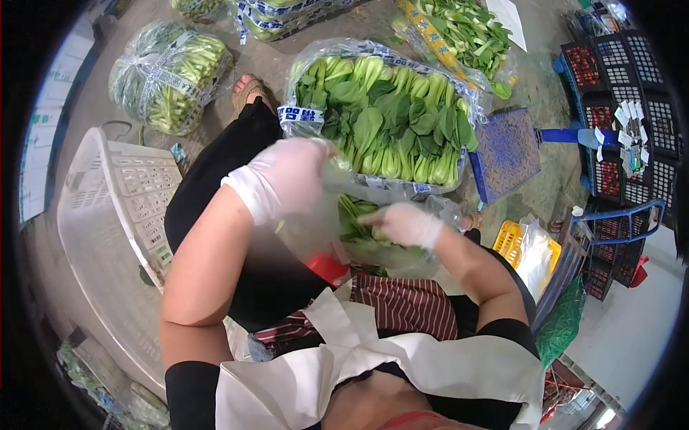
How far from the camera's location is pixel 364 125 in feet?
1.653

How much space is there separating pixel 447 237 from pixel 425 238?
0.128 feet

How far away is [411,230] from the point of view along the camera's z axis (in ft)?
1.209

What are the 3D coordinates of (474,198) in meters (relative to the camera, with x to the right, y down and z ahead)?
(0.465, -0.048, 0.778)

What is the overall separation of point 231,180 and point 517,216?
114.9cm

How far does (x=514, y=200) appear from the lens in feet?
2.711

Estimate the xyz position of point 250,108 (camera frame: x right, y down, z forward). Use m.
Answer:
(-0.261, -0.253, 0.458)

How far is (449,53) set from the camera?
0.530 m

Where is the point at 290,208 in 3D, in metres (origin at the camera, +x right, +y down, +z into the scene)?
(-0.064, -0.002, 0.210)

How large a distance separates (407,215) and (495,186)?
538mm

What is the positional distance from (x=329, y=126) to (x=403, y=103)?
19.1 centimetres

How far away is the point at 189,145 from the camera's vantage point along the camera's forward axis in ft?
1.800

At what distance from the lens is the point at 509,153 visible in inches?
26.72

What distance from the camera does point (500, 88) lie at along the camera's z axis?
1.789 ft

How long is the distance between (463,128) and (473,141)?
52 mm

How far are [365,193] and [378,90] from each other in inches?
10.81

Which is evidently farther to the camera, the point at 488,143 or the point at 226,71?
the point at 488,143

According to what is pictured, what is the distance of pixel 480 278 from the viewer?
1.068ft

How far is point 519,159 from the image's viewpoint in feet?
2.273
